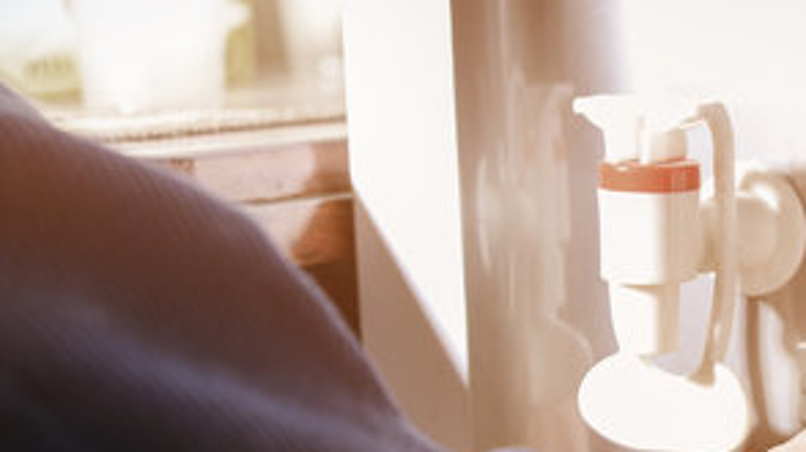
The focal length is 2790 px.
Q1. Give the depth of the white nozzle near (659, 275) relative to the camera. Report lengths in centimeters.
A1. 73.9 centimeters

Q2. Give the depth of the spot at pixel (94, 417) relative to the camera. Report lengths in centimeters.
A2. 56.3 centimeters

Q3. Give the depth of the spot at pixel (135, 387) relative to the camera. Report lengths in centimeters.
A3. 56.3 centimeters

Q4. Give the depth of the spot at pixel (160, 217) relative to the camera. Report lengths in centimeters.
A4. 57.7 centimeters

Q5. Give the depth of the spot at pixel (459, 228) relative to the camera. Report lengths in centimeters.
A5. 80.0 centimeters

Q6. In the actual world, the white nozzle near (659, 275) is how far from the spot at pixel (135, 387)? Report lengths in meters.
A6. 0.206 meters

